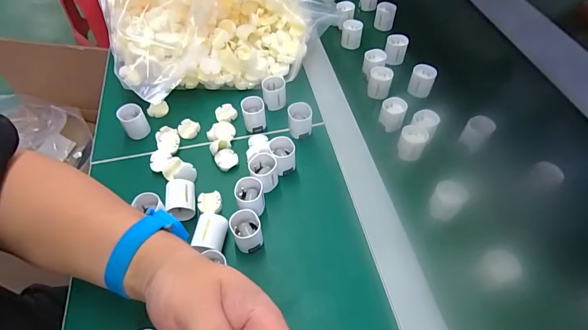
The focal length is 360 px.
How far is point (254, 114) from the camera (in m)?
0.435
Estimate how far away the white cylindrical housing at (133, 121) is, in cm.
44.7
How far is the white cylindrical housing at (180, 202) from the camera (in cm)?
38.1
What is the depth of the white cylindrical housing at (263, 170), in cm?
39.7
